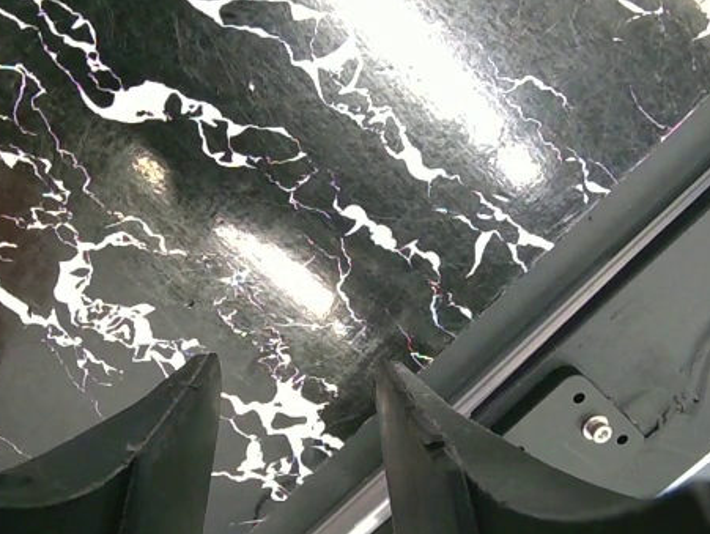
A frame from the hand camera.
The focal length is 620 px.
Prompt: For point column 603, row 422 and point column 235, row 100, whose distance to the camera is larger?
Response: Point column 603, row 422 is the more distant one.

Prompt: For point column 123, row 249 and point column 550, row 474, whose distance to the camera is larger?
Response: Point column 123, row 249 is the more distant one.

Prompt: What depth would a depth sensor at the camera report for point column 177, row 224 (millimeters)? Roughly is fine.
Response: It's roughly 253 mm from the lens.

Prompt: How much distance separates the camera from point column 443, row 221 (millimeters)? Roughly is fine.
Response: It's roughly 276 mm from the lens.

Prompt: From the camera, how far is point column 290, row 128 (millimeters)? Roughly is fine.
Response: About 250 mm from the camera.

Prompt: What is the Euclidean distance between point column 290, row 128 and point column 603, row 422 (millimeters)? Roughly is fine.
Response: It comes to 222 mm.

